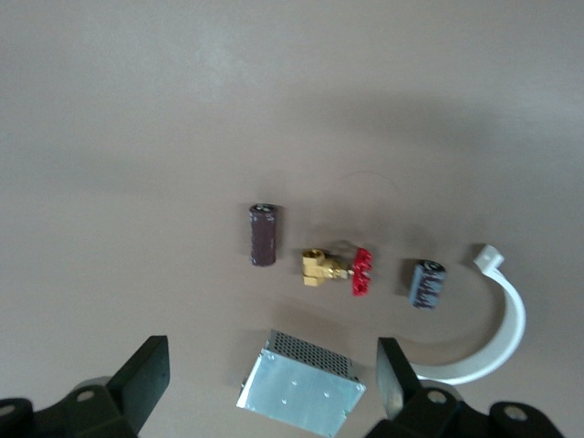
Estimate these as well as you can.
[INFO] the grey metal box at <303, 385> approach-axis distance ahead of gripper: 23.9cm.
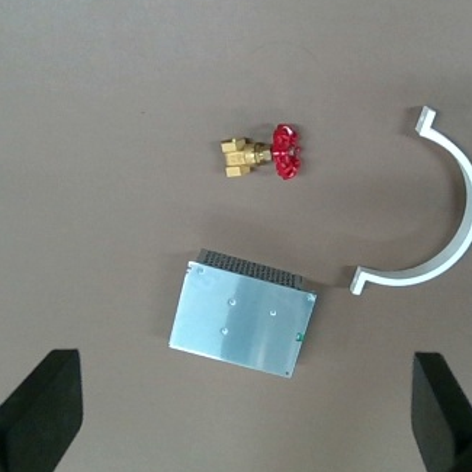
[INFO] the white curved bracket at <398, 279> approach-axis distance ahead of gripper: 39.4cm.
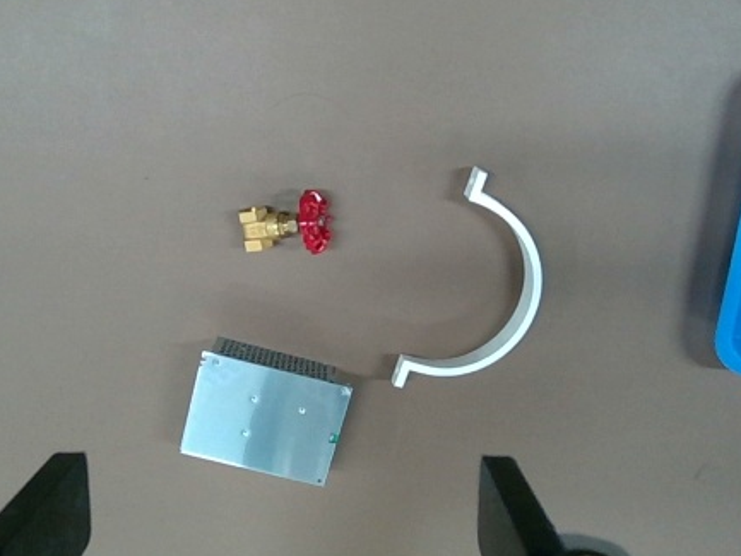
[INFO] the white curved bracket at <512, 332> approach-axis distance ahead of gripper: 39.8cm.
